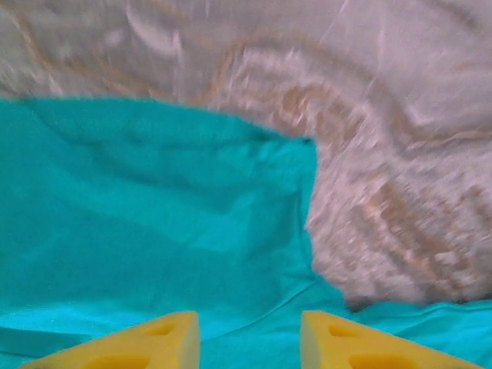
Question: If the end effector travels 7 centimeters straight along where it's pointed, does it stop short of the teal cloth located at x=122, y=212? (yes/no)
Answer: Yes

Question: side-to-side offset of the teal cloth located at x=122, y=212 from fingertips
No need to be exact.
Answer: 2 inches left

